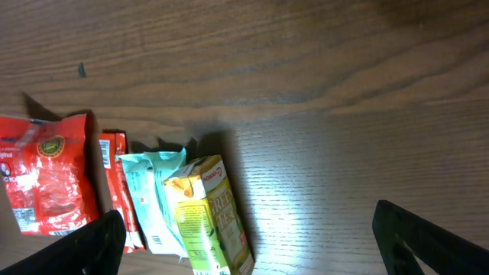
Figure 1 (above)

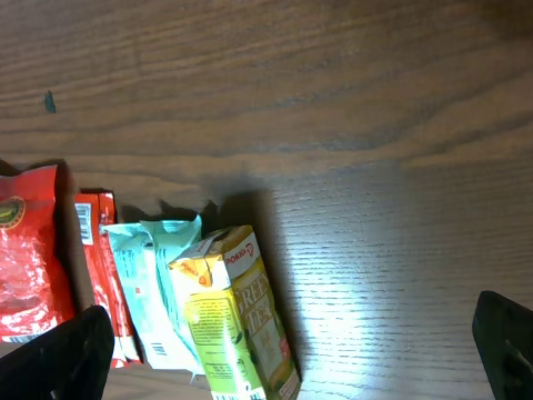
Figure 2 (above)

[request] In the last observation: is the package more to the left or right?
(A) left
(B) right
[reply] (A)
